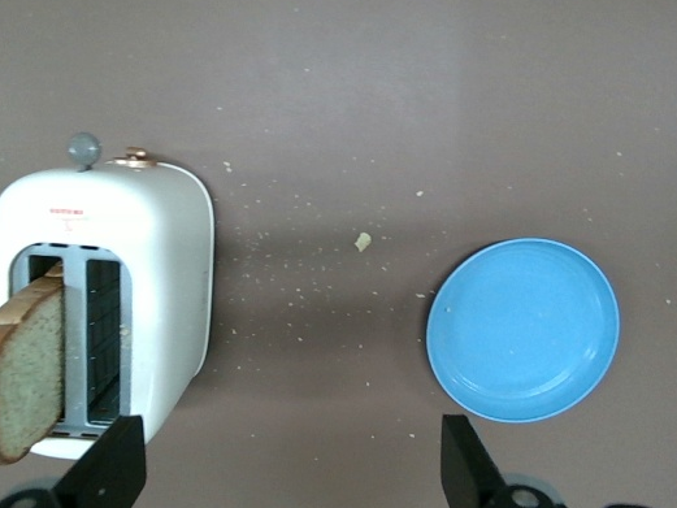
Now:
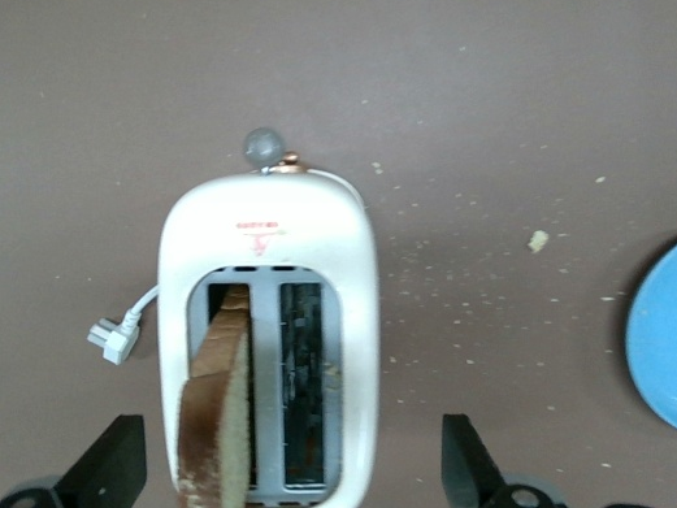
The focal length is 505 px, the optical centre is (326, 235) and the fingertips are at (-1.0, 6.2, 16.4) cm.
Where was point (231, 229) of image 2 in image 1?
[46, 213]
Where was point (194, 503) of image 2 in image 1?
out of view
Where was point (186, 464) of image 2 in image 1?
out of view
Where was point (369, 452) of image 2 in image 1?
[158, 401]
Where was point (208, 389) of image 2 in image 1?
out of view
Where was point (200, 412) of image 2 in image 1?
out of view
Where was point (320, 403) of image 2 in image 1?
[119, 357]
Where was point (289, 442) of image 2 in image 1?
[96, 387]
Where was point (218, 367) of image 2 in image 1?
[10, 319]
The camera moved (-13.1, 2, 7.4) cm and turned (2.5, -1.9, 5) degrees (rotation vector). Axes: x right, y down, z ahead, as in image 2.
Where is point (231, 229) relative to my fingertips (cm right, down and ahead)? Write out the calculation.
Same point in image 1: (46, 213)
Lens distortion: small
Without the rotation = (46, 213) rotated by (-2.5, 1.9, -5) degrees = (68, 259)
Disparity in x = 68 − 231 = -163 px
Pixels from centre = 68 − 326 = -258 px
Depth = (focal length × move right − pixels from centre × move ahead) / disparity = (505 × (-13.1) − (-258) × 7.4) / (-163) = (-6615.5 − (-1909.2)) / (-163) = -4706.3 / (-163) = 28.9 cm
Right of the camera = (x − centre x) × depth / focal length = (231 − 326) × 28.9 / 505 = -5.4 cm
Down from the camera = (y − centre y) × depth / focal length = (229 − 235) × 28.9 / 505 = -0.3 cm
Offset = (right, down, depth) − fingertips = (-5.4, -0.3, 28.9) − (-1.0, 6.2, 16.4) = (-4.4, -6.5, 12.5) cm
Between the fingers? no
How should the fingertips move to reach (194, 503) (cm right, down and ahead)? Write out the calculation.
Same point in image 1: out of view, so can't triangulate
Depth ≈ 21.9 cm
Right of the camera ≈ -5.8 cm
Down from the camera ≈ 11.8 cm
Offset = (right, down, depth) − fingertips = (-5.8, 11.8, 21.9) − (-1.0, 6.2, 16.4) = (-4.8, 5.6, 5.5) cm
Between the fingers? no
